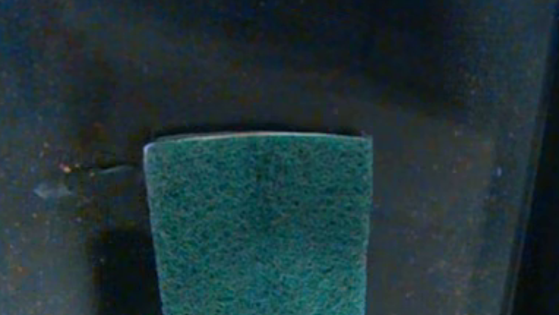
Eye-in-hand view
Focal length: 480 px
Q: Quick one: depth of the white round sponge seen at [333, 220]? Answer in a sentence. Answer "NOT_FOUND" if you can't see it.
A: NOT_FOUND
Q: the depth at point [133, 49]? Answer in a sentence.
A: By my estimate, point [133, 49] is 142 millimetres from the camera.
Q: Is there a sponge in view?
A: yes
